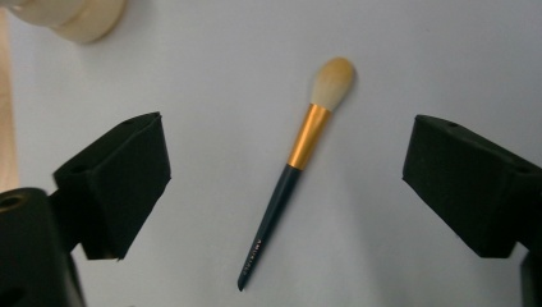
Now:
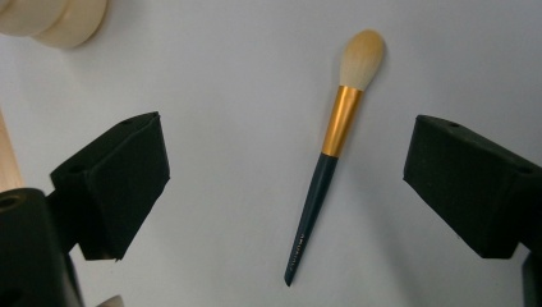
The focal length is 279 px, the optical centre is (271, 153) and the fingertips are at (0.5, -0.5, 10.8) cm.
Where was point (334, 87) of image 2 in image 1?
[307, 105]
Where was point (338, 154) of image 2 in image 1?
[301, 166]
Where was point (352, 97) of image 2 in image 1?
[320, 116]
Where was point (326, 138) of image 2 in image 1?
[293, 151]
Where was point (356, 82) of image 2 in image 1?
[324, 102]
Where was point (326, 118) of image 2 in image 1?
[295, 132]
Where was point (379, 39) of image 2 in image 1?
[348, 65]
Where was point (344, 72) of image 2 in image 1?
[315, 92]
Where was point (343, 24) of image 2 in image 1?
[320, 51]
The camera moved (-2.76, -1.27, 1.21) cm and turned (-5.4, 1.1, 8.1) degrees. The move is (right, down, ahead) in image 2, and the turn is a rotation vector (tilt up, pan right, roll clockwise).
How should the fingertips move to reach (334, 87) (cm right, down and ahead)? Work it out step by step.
Same point in image 1: (307, 105)
Lens distortion: small
With the camera's turn undone = (307, 105) rotated by (5.4, -1.1, -8.1) degrees = (293, 73)
Shift in x = 293 - 334 = -41 px
Pixels from centre = 293 - 271 = 22 px
Depth = (focal length * move right - pixels from centre * move ahead) / shift = (279 * (-2.76) - 22 * 1.21) / (-41) = (-770.04 - 26.62) / (-41) = -796.66 / (-41) = 19.4 cm
Right of the camera = (x - centre x) * depth / focal length = (334 - 271) * 19.4 / 279 = 4.4 cm
Down from the camera = (y - centre y) * depth / focal length = (87 - 153) * 19.4 / 279 = -4.6 cm
From the fingertips = (right, down, depth) - fingertips = (4.4, -4.6, 19.4) - (0.5, -0.5, 10.8) = (3.9, -4.1, 8.6) cm
Between the fingers? no
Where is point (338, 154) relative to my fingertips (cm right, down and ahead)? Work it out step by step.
Same point in image 1: (301, 166)
Lens distortion: small
With the camera's turn undone = (301, 166) rotated by (5.4, -1.1, -8.1) degrees = (295, 136)
Shift in x = 295 - 338 = -43 px
Pixels from centre = 295 - 271 = 24 px
Depth = (focal length * move right - pixels from centre * move ahead) / shift = (279 * (-2.76) - 24 * 1.21) / (-43) = (-770.04 - 29.04) / (-43) = -799.08 / (-43) = 18.6 cm
Right of the camera = (x - centre x) * depth / focal length = (338 - 271) * 18.6 / 279 = 4.5 cm
Down from the camera = (y - centre y) * depth / focal length = (154 - 153) * 18.6 / 279 = 0.1 cm
From the fingertips = (right, down, depth) - fingertips = (4.5, 0.1, 18.6) - (0.5, -0.5, 10.8) = (4.0, 0.6, 7.8) cm
Between the fingers? no
